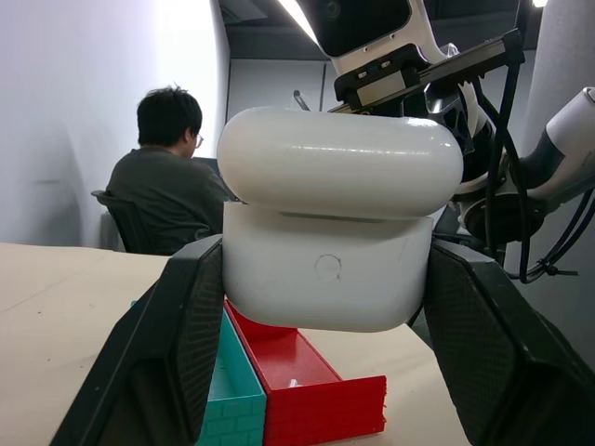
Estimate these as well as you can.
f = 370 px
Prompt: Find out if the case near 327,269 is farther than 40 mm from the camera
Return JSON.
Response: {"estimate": true}

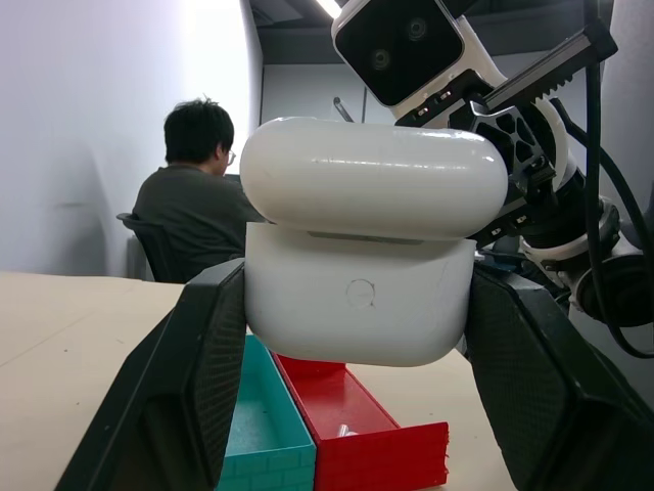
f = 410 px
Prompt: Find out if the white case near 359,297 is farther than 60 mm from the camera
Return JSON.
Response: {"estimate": true}

